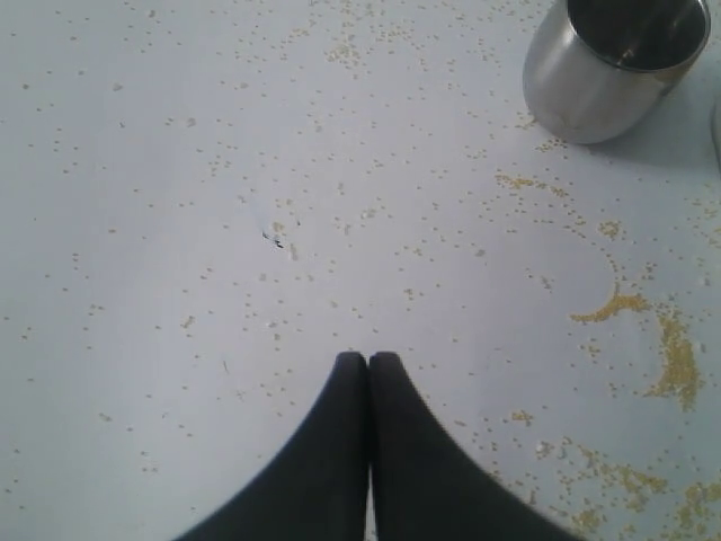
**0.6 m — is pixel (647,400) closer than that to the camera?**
yep

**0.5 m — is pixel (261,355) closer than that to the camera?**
yep

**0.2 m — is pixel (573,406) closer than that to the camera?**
nope

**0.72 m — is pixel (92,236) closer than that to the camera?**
yep

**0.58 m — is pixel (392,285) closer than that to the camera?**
yep

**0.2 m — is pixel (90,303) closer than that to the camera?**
nope

